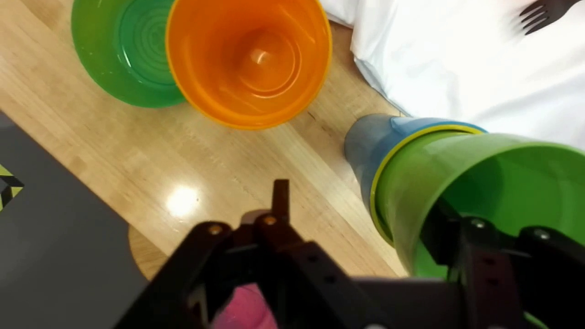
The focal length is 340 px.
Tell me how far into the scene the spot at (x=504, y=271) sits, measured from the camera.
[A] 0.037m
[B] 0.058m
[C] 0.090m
[C] 0.090m
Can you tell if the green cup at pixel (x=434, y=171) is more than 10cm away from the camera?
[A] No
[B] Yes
[B] Yes
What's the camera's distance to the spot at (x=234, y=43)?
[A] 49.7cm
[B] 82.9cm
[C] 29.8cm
[C] 29.8cm
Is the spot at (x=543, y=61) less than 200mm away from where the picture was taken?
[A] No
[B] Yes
[A] No
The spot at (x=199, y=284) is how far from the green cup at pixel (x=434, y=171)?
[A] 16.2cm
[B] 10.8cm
[B] 10.8cm
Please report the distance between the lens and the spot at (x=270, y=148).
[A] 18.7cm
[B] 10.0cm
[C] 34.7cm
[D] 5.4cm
[C] 34.7cm
